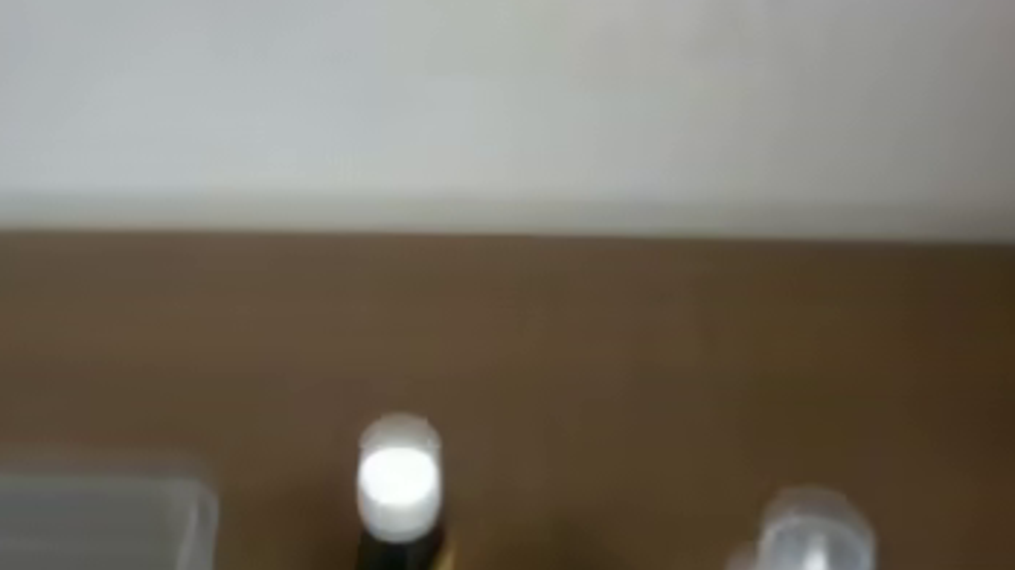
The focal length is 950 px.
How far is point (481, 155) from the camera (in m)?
0.625
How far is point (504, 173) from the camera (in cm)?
63.1
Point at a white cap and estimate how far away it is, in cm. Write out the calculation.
Pixel: (396, 472)
Edges: (359, 478), (440, 478)
Apparent span = 440 − 359 = 81 px
Real span ≈ 2.8 cm
Depth = focal length × real span / apparent span = 950 × 2.8 / 81 = 32.8 cm
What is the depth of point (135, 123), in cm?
63.8
